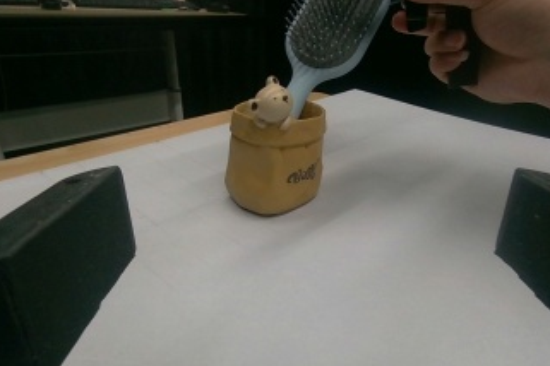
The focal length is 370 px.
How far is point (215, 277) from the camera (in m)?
0.238
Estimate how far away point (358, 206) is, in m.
0.329
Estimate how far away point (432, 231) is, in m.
0.299
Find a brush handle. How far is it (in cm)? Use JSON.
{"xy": [458, 21], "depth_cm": 29.9}
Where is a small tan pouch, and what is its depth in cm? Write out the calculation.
Position in the image: (275, 156)
Endpoints: (230, 154), (321, 161)
Span in pixels = √((321 - 230)² + (161 - 154)²) = 91 px
Actual span ≈ 7.4 cm
Distance from the camera = focal length × actual span / span in pixels = 370 × 7.4 / 91 = 30.1 cm
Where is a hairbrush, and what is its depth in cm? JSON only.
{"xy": [334, 23], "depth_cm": 28.5}
